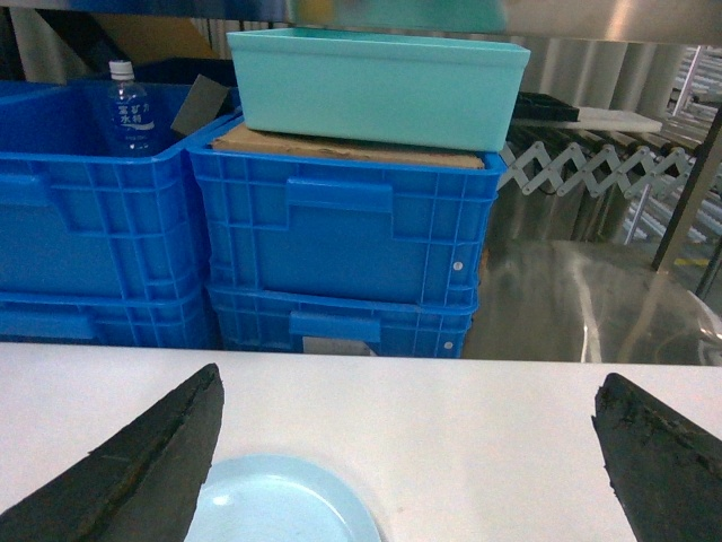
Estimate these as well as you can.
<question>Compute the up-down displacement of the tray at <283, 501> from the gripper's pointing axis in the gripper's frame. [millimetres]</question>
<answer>243 down</answer>
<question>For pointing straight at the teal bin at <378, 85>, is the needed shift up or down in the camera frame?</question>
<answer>up</answer>
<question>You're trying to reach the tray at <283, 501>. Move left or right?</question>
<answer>left</answer>
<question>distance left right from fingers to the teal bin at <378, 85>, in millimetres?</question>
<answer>4 to the left</answer>
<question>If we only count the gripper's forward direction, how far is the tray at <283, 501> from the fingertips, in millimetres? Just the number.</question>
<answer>131</answer>
